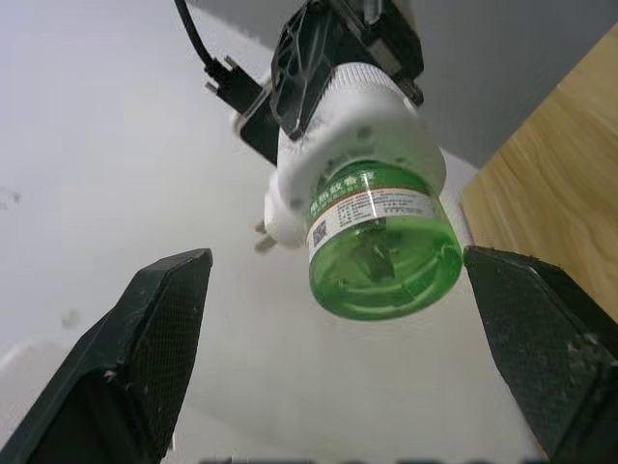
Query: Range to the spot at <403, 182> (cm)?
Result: 10.9 centimetres
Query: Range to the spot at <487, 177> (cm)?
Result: 59.6 centimetres
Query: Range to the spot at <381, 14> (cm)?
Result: 15.1 centimetres
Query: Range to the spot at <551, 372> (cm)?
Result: 6.8 centimetres
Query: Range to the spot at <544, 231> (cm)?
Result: 43.1 centimetres
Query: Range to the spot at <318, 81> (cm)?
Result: 12.5 centimetres
